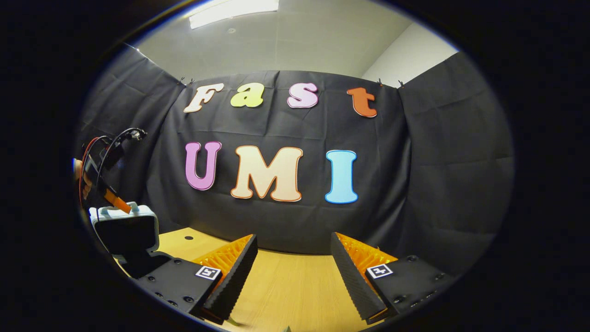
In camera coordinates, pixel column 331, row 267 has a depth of 542 millimeters.
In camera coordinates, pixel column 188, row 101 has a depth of 837 millimeters.
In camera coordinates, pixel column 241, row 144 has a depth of 749 millimeters.
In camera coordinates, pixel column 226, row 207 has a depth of 703 millimeters.
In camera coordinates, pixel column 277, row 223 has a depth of 688 millimeters.
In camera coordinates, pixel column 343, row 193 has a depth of 703 millimeters.
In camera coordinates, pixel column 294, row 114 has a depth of 791 millimeters.
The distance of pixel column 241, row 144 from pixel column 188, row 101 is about 758 millimeters.
